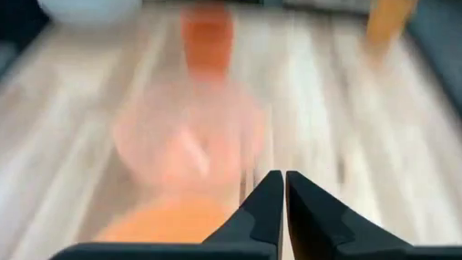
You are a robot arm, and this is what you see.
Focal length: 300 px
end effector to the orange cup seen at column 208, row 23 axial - 34 centimeters
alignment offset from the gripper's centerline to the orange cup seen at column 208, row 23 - left: 8 centimeters, then up: 5 centimeters
